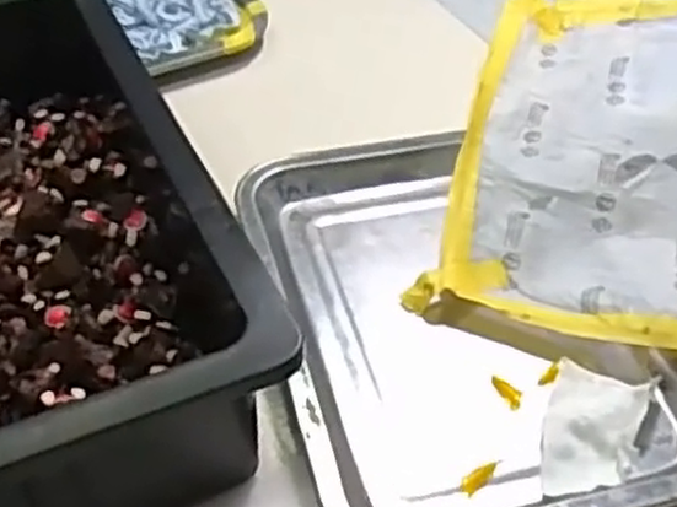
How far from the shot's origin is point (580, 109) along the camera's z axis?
0.513 m

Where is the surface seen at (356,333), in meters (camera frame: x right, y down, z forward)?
(0.009, 0.039, 0.450)

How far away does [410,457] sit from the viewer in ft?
1.296

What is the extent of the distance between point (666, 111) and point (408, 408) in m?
0.221

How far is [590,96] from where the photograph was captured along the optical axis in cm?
51.8

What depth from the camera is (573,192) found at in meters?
0.478

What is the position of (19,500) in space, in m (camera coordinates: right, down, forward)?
(-0.107, 0.083, 0.312)

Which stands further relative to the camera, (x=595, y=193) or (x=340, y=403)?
(x=595, y=193)

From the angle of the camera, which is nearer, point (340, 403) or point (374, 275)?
point (340, 403)

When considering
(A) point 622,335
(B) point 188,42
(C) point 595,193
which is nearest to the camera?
(A) point 622,335

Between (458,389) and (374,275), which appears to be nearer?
(458,389)

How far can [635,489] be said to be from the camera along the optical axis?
14.40 inches

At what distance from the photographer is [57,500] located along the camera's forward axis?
0.322m

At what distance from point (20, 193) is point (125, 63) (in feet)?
0.277

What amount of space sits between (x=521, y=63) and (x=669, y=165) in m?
0.116

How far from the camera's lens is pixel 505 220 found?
0.478m

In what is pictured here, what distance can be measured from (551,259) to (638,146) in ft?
0.264

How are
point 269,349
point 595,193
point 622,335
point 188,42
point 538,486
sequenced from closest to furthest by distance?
point 269,349 → point 538,486 → point 622,335 → point 595,193 → point 188,42

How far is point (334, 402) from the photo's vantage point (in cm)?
41.3

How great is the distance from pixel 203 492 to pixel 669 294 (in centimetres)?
23.2

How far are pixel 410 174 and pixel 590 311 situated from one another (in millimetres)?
145

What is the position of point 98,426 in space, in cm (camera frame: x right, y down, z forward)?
(-7.9, 5.7, 30.8)

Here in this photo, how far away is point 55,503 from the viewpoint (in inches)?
12.71
